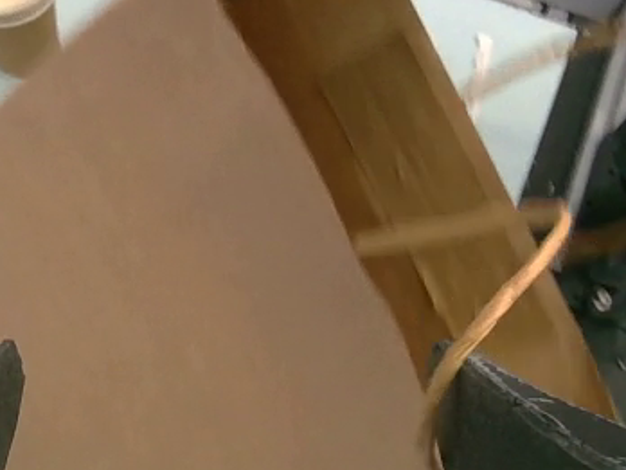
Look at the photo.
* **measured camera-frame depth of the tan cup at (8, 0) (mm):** 601
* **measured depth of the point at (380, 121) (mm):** 304
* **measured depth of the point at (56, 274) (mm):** 274
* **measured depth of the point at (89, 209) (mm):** 249
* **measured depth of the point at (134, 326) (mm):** 260
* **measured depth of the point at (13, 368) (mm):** 140
